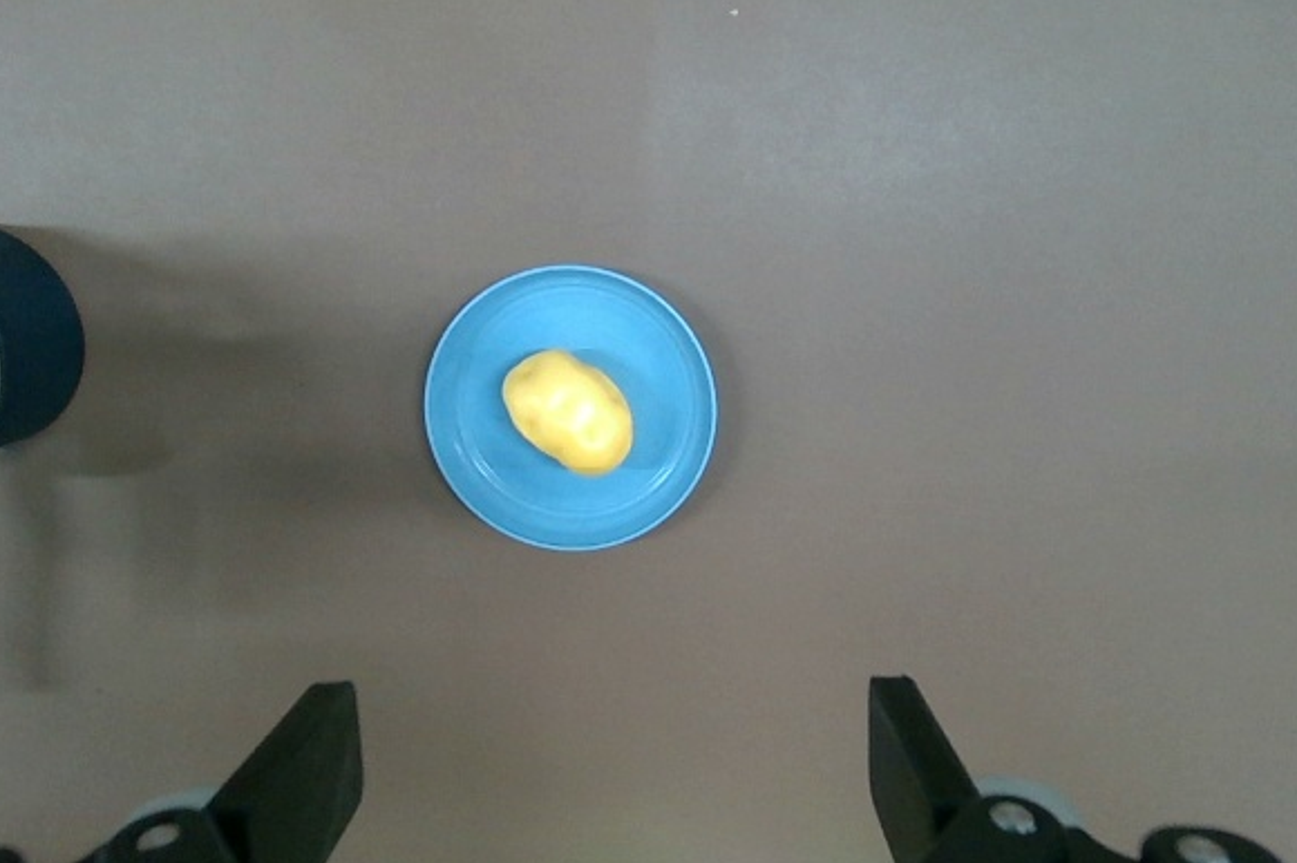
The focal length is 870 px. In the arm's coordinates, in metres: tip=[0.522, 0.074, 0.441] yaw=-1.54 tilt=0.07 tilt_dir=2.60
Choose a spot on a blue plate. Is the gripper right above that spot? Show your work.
Blue plate: at (593, 314)
Where the gripper would land: (673, 358)
Error right in the picture ≈ -0.054 m
Error up in the picture ≈ 0.030 m
Picture right, in the arm's axes = (cos(yaw), sin(yaw)) = (cos(-1.54), sin(-1.54)) = (0.031, -1.000)
Picture up, in the arm's axes = (-sin(yaw), cos(yaw)) = (1.000, 0.031)
Move = error right · picture right + error up · picture up = -0.054 · (0.031, -1.000) + 0.030 · (1.000, 0.031) = (0.028, 0.055) m
New position = tip + move = (0.522, 0.074) + (0.028, 0.055) = (0.550, 0.129) m
Length of the move = √(0.028² + 0.055²) = 0.062 m
Lined up (within 0.02 m)? 0.062 ≥ 0.02, so no
